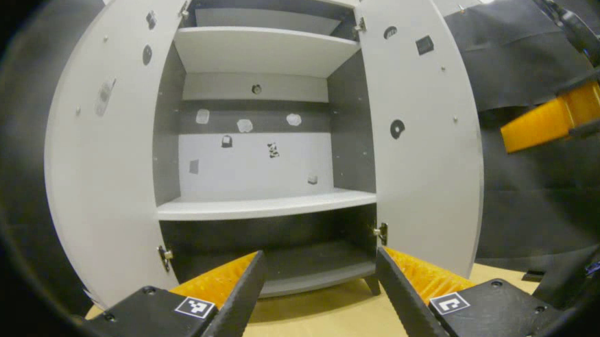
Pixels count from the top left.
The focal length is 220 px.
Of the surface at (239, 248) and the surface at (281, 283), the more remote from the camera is the surface at (239, 248).
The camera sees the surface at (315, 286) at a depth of 39.2 cm.
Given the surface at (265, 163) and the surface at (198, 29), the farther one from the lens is the surface at (265, 163).
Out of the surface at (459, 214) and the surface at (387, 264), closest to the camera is the surface at (387, 264).
